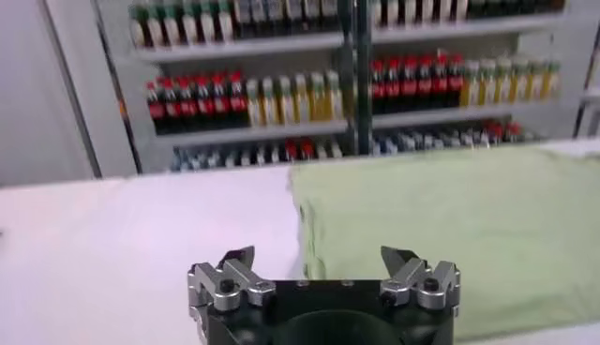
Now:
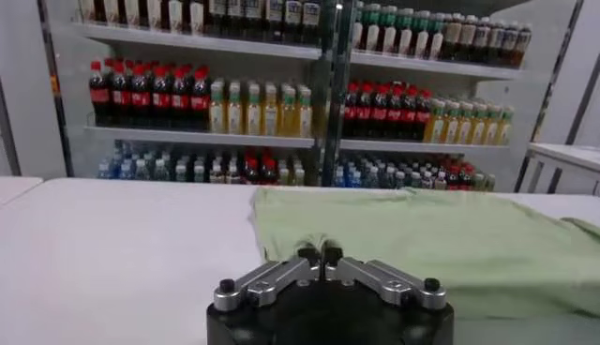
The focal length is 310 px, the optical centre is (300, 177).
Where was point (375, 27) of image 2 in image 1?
[394, 3]
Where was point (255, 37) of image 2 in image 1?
[280, 34]
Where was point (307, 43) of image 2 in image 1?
[329, 31]
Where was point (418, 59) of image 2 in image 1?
[443, 26]
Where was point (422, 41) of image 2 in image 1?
[445, 7]
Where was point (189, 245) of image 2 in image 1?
[234, 211]
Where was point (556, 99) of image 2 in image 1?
out of view
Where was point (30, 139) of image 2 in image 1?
[108, 157]
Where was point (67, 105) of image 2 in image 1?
[133, 122]
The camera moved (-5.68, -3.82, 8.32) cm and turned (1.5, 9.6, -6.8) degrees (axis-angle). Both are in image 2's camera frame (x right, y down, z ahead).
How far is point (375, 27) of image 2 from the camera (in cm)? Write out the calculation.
In image 1: (394, 3)
Lens distortion: small
Without the rotation = (394, 3) rotated by (-1.5, -9.6, 6.8) degrees = (357, 29)
Shift in x = 357 - 375 = -18 px
Pixels from centre = 357 - 300 = 57 px
Depth = (focal length * move right - pixels from centre * move ahead) / shift = (310 * (-5.68) - 57 * 8.32) / (-18) = (-1760.8 - 474.24) / (-18) = -2235.04 / (-18) = 124.2 cm
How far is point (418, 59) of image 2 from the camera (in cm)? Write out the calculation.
In image 1: (443, 26)
Lens distortion: small
Without the rotation = (443, 26) rotated by (-1.5, -9.6, 6.8) degrees = (398, 59)
Shift in x = 398 - 418 = -20 px
Pixels from centre = 398 - 300 = 98 px
Depth = (focal length * move right - pixels from centre * move ahead) / shift = (310 * (-5.68) - 98 * 8.32) / (-20) = (-1760.8 - 815.36) / (-20) = -2576.16 / (-20) = 128.8 cm
